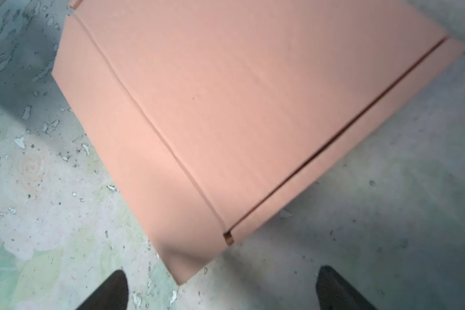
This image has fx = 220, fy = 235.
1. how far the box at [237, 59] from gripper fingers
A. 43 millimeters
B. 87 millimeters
B
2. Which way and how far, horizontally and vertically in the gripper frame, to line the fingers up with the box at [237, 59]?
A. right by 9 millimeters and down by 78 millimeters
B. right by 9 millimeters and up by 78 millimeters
B
